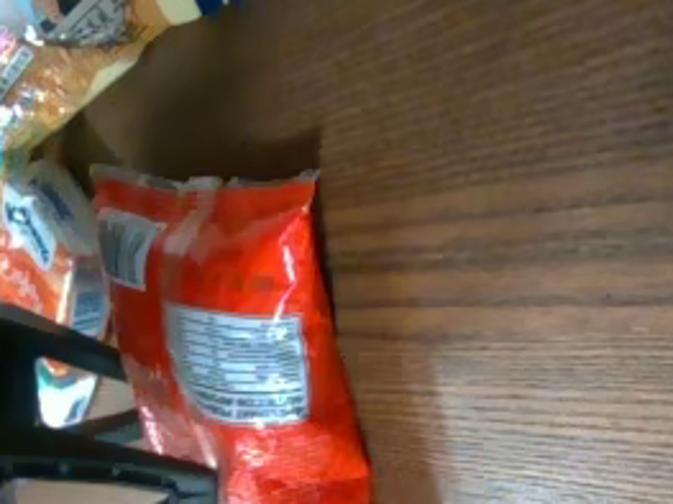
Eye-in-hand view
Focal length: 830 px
Query: Is the camera closer to pixel (116, 477) than to pixel (502, 338)?
Result: no
Query: Which of these is closer to the viewer: the packet at (257, 425) or pixel (658, 106)?
Result: pixel (658, 106)
Query: Please compare pixel (617, 359) and pixel (55, 42) and say which is nearer to the camera.
Result: pixel (617, 359)
